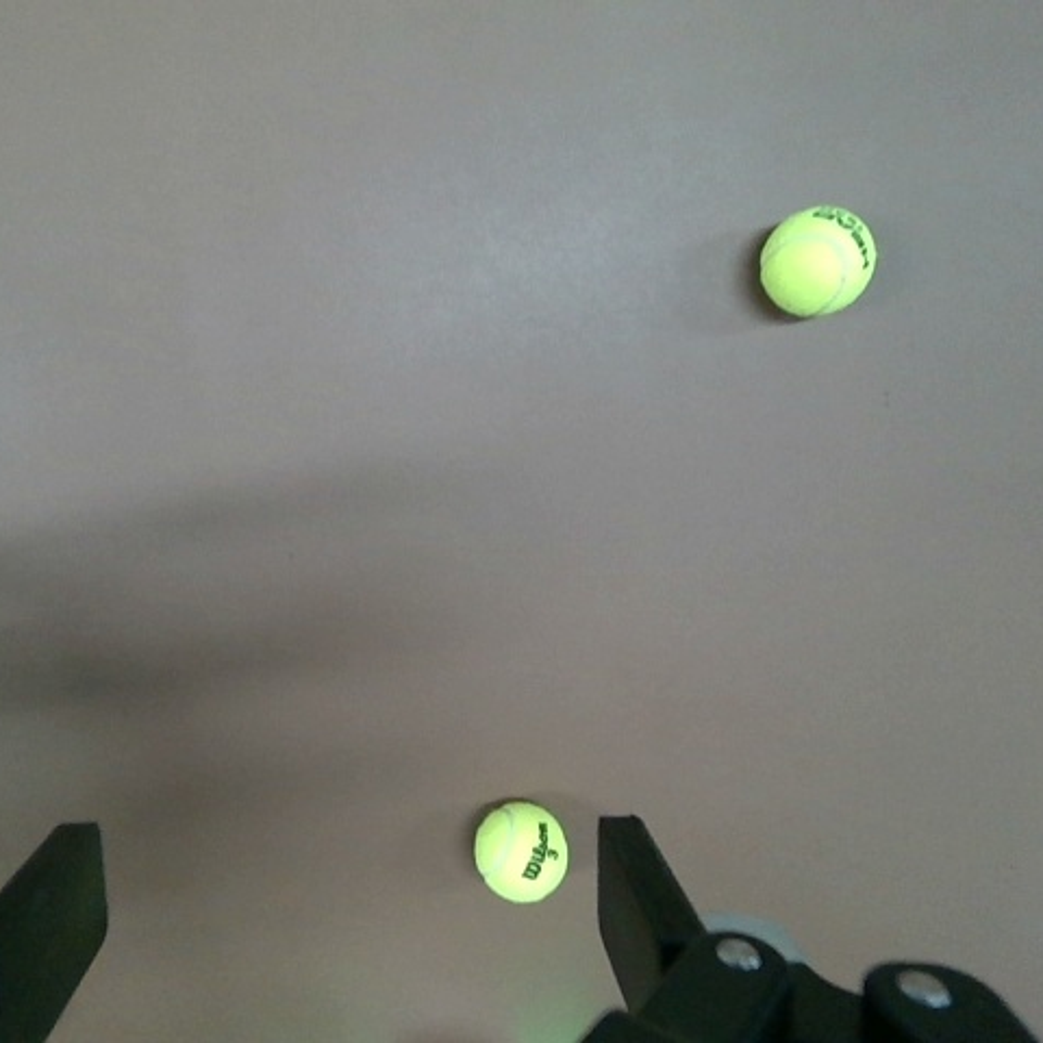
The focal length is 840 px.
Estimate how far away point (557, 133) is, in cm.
55.1
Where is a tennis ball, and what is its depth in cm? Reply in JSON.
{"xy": [522, 850], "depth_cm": 59.9}
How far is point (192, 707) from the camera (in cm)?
63.8
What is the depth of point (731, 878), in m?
0.661
